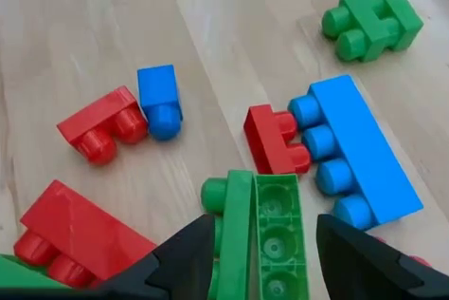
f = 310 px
If a divider were set up midway between the small blue block near (157,86) and the long blue brick near (360,172), which compartment would the small blue block near (157,86) end up in, from the camera's view: right or left? Answer: left
Tapping the long green brick near (4,271) on its left edge sends it which way, toward the centre or away from the centre of the image? Answer: toward the centre
To check whether a tray fits between them, you run a ruler from the long green brick near (4,271) toward the small blue block near (157,86). Which way in the picture does it point, left or right? Answer: right
From the camera's point of view, which way should the gripper move to get away from the long blue brick near (360,172), right or left? Answer: left
